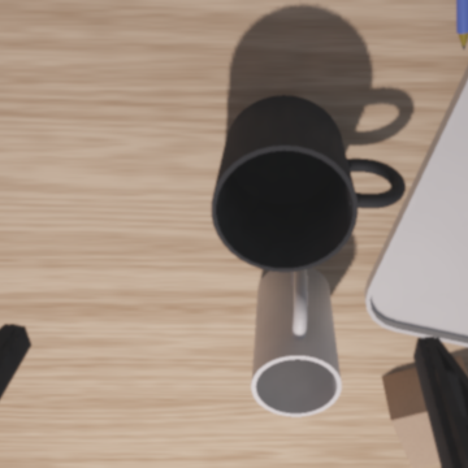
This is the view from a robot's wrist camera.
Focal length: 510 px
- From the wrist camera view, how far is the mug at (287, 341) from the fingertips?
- Approximately 23.1 centimeters.
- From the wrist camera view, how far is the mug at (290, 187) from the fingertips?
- Approximately 26.6 centimeters.
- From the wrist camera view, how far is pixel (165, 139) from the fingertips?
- Approximately 26.8 centimeters.
